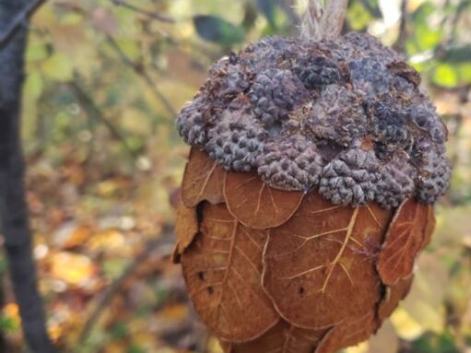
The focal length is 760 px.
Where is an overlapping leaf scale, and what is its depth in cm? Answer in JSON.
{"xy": [228, 276], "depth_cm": 24.1}
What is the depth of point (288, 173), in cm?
22.6
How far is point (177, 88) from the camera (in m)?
0.470
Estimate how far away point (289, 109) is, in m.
0.237
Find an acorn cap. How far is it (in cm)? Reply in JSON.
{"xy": [323, 121], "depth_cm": 23.5}
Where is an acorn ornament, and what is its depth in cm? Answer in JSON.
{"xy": [307, 194], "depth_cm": 23.1}
